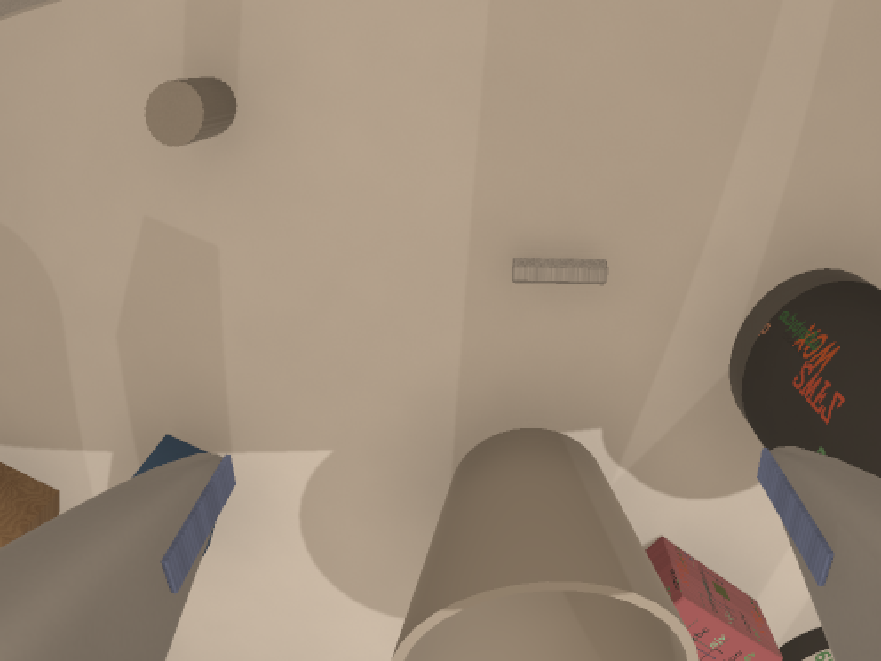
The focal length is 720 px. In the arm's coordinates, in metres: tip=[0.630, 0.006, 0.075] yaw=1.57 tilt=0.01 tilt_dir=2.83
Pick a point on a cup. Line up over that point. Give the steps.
Cup: at (539, 541)
Where the gripper would land: (492, 242)
Offset right in the image ≈ 0.011 m
Offset up in the image ≈ -0.059 m
Image right, in the arm's axes = (cos(yaw), sin(yaw)) = (cos(1.57), sin(1.57)) = (0.001, 1.000)
Image up, in the arm's axes = (-sin(yaw), cos(yaw)) = (-1.000, 0.001)
Move = offset right × image right + offset up × image up = 0.011 × (0.001, 1.000) + (-0.059) × (-1.000, 0.001) = (0.059, 0.011) m
New position = tip + move = (0.630, 0.006) + (0.059, 0.011) = (0.689, 0.017) m
Distance to move = √(0.059² + 0.011²) = 0.060 m
Lined up to begin with (within 0.02 m)? 0.060 ≥ 0.02, so no
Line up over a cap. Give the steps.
Cap: at (189, 111)
Where the gripper would land: (492, 242)
Offset right in the image ≈ -0.089 m
Offset up in the image ≈ 0.048 m
Image right, in the arm's axes = (cos(yaw), sin(yaw)) = (cos(1.57), sin(1.57)) = (0.001, 1.000)
Image up, in the arm's axes = (-sin(yaw), cos(yaw)) = (-1.000, 0.001)
Move = offset right × image right + offset up × image up = -0.089 × (0.001, 1.000) + 0.048 × (-1.000, 0.001) = (-0.048, -0.089) m
New position = tip + move = (0.630, 0.006) + (-0.048, -0.089) = (0.582, -0.083) m
Distance to move = √((-0.048)² + (-0.089)²) = 0.101 m
Lined up to begin with (within 0.02 m)? 0.101 ≥ 0.02, so no
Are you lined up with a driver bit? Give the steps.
Driver bit: at (558, 270)
Where the gripper would land: (492, 242)
Offset right in the image ≈ 0.021 m
Offset up in the image ≈ -0.008 m
Image right, in the arm's axes = (cos(yaw), sin(yaw)) = (cos(1.57), sin(1.57)) = (0.001, 1.000)
Image up, in the arm's axes = (-sin(yaw), cos(yaw)) = (-1.000, 0.001)
Move = offset right × image right + offset up × image up = 0.021 × (0.001, 1.000) + (-0.008) × (-1.000, 0.001) = (0.008, 0.021) m
New position = tip + move = (0.630, 0.006) + (0.008, 0.021) = (0.638, 0.027) m
Distance to move = √(0.008² + 0.021²) = 0.022 m
Lined up (within 0.02 m)? 0.022 ≥ 0.02, so no
